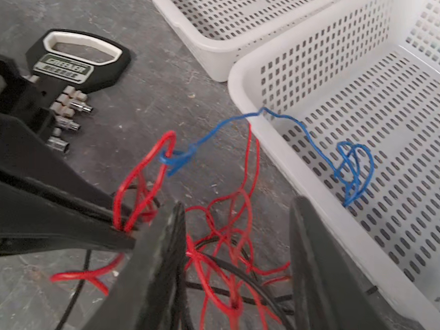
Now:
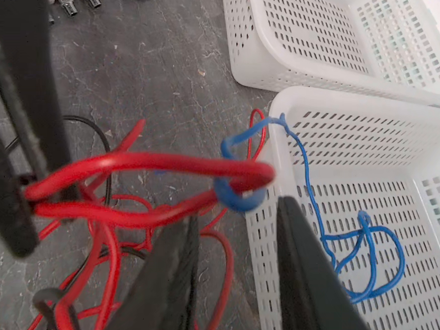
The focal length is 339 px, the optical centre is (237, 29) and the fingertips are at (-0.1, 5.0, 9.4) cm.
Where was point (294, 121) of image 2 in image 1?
[257, 82]
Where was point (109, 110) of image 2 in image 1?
[140, 169]
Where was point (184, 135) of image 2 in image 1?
[203, 145]
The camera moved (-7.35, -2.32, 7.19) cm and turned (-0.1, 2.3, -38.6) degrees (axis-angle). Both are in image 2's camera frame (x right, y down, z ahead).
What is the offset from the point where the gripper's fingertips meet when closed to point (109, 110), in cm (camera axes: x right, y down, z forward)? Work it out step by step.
In image 1: (140, 169)
Lens distortion: small, but non-square pixels can throw off triangulation
Estimated depth ≈ 28.2 cm
Right of the camera ≈ -10.6 cm
Down from the camera ≈ 6.3 cm
From the fingertips = (right, down, depth) − fingertips = (-10.6, 6.3, 28.2) − (-0.1, 5.0, 9.4) = (-10.5, 1.3, 18.8) cm
Between the fingers? no
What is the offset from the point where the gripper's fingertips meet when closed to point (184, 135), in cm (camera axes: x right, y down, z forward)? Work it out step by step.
In image 1: (203, 145)
Lens distortion: small, but non-square pixels can throw off triangulation
Estimated depth ≈ 30.8 cm
Right of the camera ≈ -4.8 cm
Down from the camera ≈ 9.0 cm
From the fingertips = (right, down, depth) − fingertips = (-4.8, 9.0, 30.8) − (-0.1, 5.0, 9.4) = (-4.7, 4.0, 21.4) cm
Between the fingers? no
